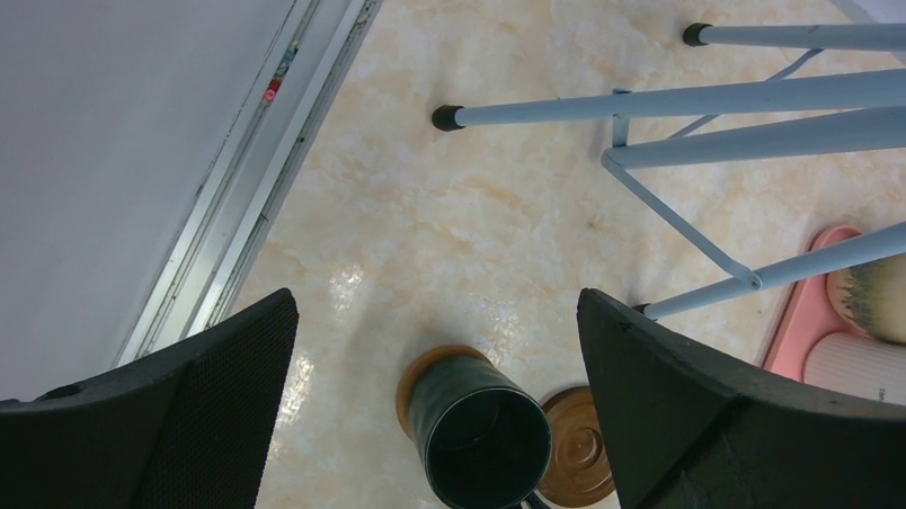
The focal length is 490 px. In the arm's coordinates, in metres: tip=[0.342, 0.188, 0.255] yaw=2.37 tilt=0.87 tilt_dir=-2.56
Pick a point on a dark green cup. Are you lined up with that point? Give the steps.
Dark green cup: pixel (479, 435)
Going straight down, the gripper lands at: (359, 256)
Offset right in the picture ~ 0.098 m
Offset up in the picture ~ -0.148 m
Picture right, in the arm's axes = (cos(yaw), sin(yaw)) = (cos(2.37), sin(2.37)) = (-0.717, 0.697)
Picture up, in the arm's axes = (-sin(yaw), cos(yaw)) = (-0.697, -0.717)
Move = offset right * picture right + offset up * picture up = 0.098 * (-0.717, 0.697) + (-0.148) * (-0.697, -0.717) = (0.033, 0.174) m
New position = tip + move = (0.342, 0.188) + (0.033, 0.174) = (0.375, 0.362) m
Length of the move = sqrt(0.033**2 + 0.174**2) = 0.177 m
Lined up (within 0.02 m)? 0.177 >= 0.02, so no
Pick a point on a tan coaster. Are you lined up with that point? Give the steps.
Tan coaster: pixel (576, 485)
Going straight down, the gripper lands at: (359, 256)
Offset right in the picture ~ 0.195 m
Offset up in the picture ~ -0.209 m
Picture right, in the arm's axes = (cos(yaw), sin(yaw)) = (cos(2.37), sin(2.37)) = (-0.717, 0.697)
Picture up, in the arm's axes = (-sin(yaw), cos(yaw)) = (-0.697, -0.717)
Move = offset right * picture right + offset up * picture up = 0.195 * (-0.717, 0.697) + (-0.209) * (-0.697, -0.717) = (0.006, 0.286) m
New position = tip + move = (0.342, 0.188) + (0.006, 0.286) = (0.348, 0.474) m
Length of the move = sqrt(0.006**2 + 0.286**2) = 0.286 m
Lined up (within 0.02 m)? 0.286 >= 0.02, so no
